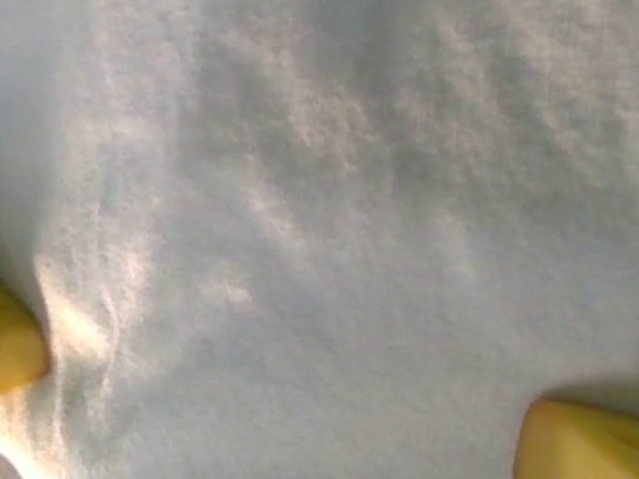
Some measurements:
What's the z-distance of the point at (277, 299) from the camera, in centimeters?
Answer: 14.3 centimeters
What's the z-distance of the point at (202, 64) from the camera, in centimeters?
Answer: 14.1 centimeters
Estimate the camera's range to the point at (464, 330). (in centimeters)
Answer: 11.8 centimeters
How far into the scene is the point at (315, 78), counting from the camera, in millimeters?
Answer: 124 millimeters
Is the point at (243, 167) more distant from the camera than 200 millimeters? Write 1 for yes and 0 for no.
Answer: 0
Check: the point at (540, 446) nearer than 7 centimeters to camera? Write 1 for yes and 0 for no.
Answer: 0
